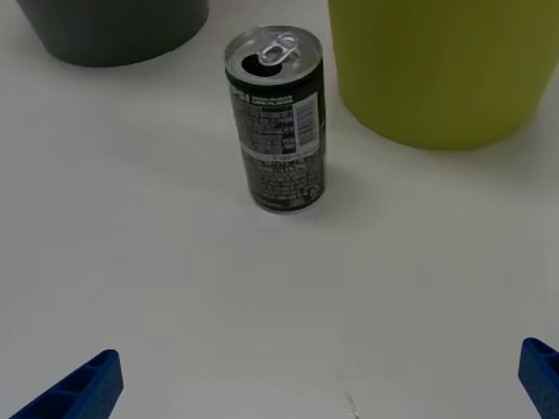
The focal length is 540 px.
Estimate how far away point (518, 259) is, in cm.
31.3
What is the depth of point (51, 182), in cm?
36.3
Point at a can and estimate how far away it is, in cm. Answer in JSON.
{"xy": [276, 88], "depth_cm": 26.7}
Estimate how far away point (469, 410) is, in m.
0.26
